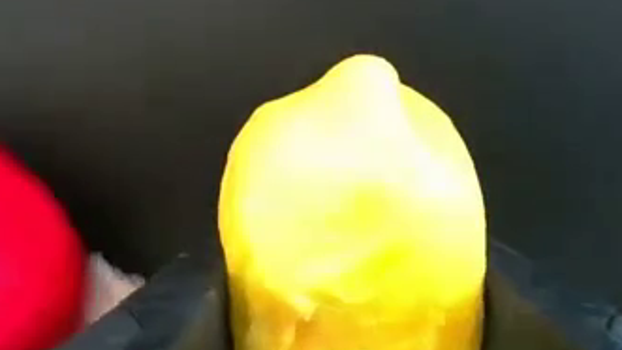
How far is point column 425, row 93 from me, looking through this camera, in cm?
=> 12.8 centimetres
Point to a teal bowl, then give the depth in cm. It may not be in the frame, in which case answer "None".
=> None
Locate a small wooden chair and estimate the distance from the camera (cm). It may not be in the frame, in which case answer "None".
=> None
